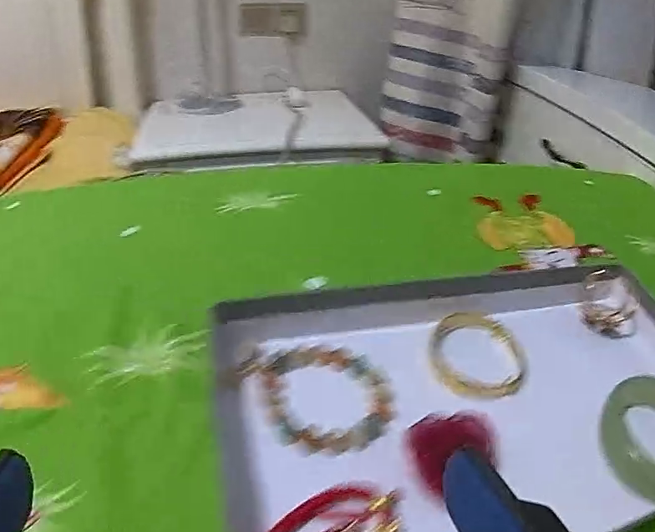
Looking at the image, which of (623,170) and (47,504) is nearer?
(47,504)

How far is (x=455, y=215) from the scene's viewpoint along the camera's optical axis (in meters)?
0.437

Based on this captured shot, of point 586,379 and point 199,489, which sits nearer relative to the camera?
point 199,489

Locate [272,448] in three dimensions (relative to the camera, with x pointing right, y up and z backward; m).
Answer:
(-0.024, -0.084, -0.227)

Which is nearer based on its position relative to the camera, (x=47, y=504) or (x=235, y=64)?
(x=47, y=504)

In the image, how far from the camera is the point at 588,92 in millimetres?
718

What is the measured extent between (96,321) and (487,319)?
241 mm

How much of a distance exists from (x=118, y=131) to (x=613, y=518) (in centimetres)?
115.3

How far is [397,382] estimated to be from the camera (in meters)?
0.268

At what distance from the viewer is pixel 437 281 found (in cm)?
29.8

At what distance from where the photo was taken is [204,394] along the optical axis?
0.836 feet

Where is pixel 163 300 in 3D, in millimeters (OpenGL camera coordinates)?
(-105, -21, -317)

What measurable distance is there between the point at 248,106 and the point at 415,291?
3.335 feet

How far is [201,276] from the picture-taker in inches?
13.46

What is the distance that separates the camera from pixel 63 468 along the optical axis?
0.674ft

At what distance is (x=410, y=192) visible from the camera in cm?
46.8

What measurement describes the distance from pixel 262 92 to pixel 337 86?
0.205m
